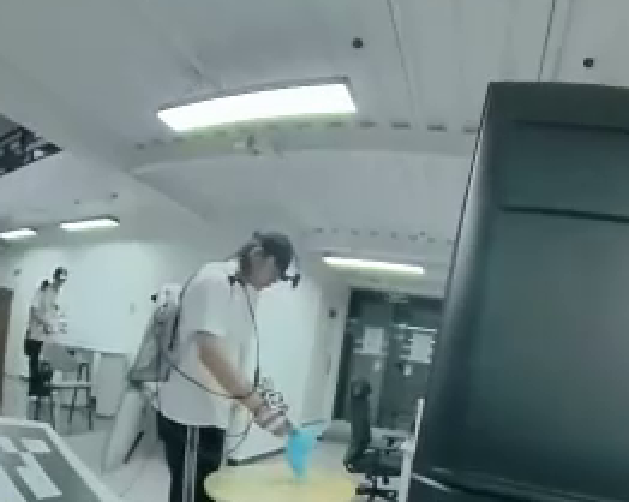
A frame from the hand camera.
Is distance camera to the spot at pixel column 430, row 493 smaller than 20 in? yes
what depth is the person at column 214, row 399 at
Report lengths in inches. 57.7
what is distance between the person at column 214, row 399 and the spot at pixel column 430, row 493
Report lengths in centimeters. 130.8
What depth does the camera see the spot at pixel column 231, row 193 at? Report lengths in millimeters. 4249
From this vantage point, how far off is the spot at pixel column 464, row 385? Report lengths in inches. 13.9
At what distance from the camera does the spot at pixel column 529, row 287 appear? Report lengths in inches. 14.0
